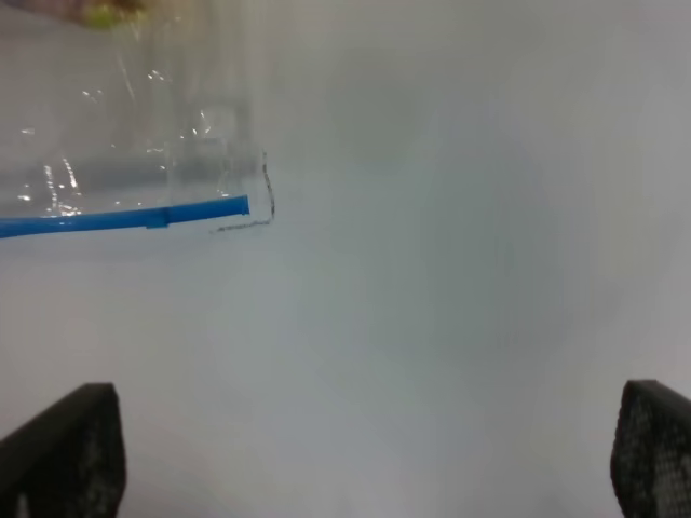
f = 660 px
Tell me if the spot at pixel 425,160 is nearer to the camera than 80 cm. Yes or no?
yes
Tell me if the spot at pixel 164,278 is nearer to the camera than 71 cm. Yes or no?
yes
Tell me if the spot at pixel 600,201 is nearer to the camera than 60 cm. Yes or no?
yes
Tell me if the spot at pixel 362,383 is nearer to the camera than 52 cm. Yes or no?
yes
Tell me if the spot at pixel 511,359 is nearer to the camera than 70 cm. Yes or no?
yes
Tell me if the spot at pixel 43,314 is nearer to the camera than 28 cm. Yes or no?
no
